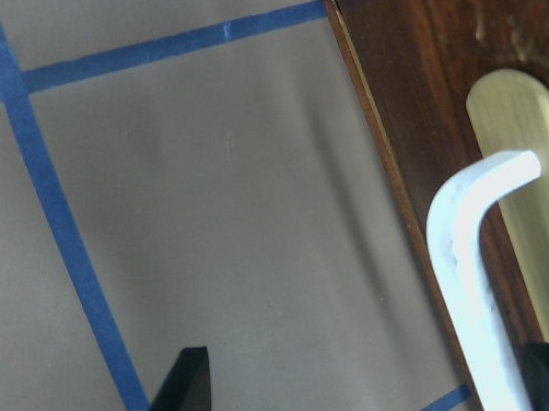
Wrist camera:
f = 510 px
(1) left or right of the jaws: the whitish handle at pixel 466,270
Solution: right
